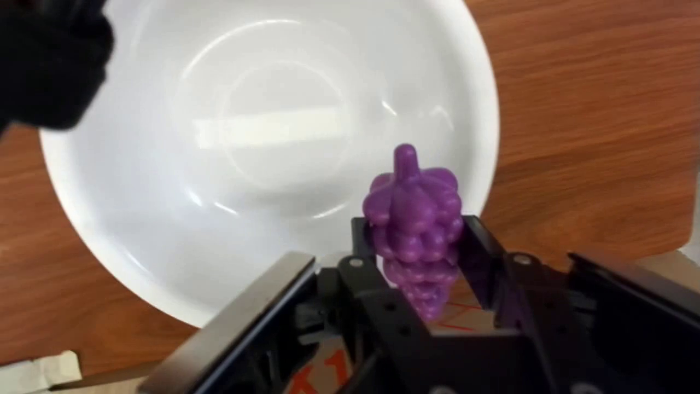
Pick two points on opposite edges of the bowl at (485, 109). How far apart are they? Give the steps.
Actual size ~ 20.7 cm
Edges: (46, 163), (496, 163)
Size in the image = 496 - 46 = 450 px
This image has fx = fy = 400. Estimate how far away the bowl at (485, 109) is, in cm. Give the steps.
Depth = focal length * actual size / size in the image = 400 * 20.7 / 450 = 18.4 cm
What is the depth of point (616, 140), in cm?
27.3
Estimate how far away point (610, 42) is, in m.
0.25
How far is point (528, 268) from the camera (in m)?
0.12
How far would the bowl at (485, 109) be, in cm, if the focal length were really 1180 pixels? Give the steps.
Depth = focal length * actual size / size in the image = 1180 * 20.7 / 450 = 54.3 cm
